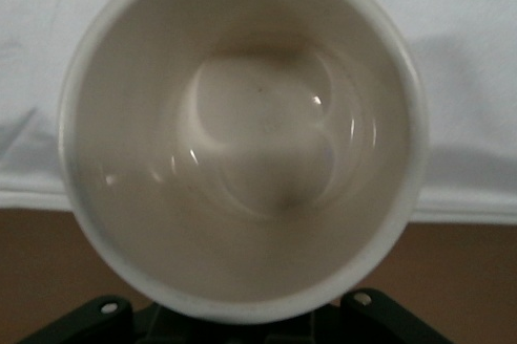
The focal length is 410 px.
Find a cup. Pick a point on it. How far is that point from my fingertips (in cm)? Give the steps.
Where the fingertips would meet: pixel (240, 264), depth ≈ 16.4 cm
Cup: pixel (245, 125), depth ≈ 18.2 cm
Forward = object depth − fingertip depth = 18.2 − 16.4 = 1.8 cm
Right of the fingertips ≈ 0.1 cm
Down from the fingertips ≈ -5.6 cm
Distance = √(forward² + right² + down²) = √(1.8² + 0.1² + (-5.6)²) = 5.9 cm
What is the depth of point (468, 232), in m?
0.242
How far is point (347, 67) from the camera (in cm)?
17.0
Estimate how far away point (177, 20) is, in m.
0.132
